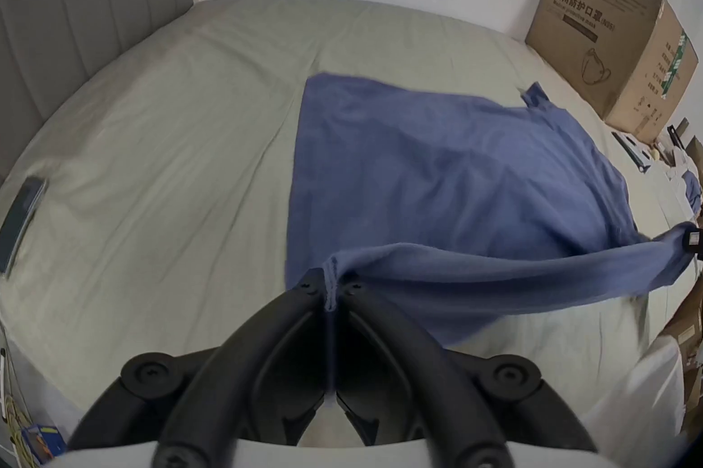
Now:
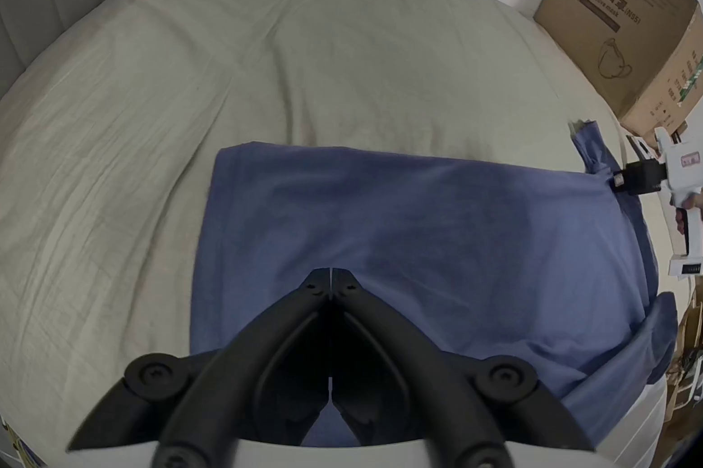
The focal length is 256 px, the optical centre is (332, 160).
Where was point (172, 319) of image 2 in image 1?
[267, 222]
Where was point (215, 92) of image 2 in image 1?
[284, 99]
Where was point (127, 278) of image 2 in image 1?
[232, 201]
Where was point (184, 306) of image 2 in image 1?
[276, 213]
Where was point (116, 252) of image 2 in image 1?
[222, 187]
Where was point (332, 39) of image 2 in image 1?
[357, 68]
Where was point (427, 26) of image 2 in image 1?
[426, 56]
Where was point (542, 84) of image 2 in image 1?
[521, 94]
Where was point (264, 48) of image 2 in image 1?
[312, 73]
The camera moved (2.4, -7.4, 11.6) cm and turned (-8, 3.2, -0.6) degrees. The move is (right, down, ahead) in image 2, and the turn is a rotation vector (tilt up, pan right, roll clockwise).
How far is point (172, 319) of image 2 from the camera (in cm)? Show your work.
In image 1: (267, 222)
Lens distortion: too large to triangulate
Estimated depth: about 11.8 cm
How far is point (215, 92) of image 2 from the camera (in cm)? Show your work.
In image 1: (284, 99)
Lens distortion: too large to triangulate
Estimated depth: about 22.8 cm
